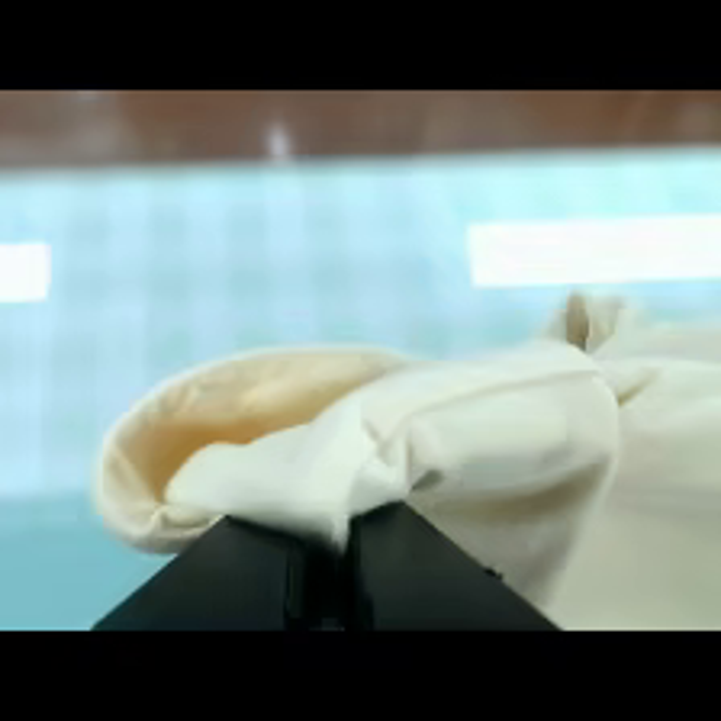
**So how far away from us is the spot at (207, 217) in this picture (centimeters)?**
72.5 centimetres

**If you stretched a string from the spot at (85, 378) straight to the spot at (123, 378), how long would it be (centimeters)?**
3.2 centimetres

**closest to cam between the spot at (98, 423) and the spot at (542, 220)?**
the spot at (98, 423)

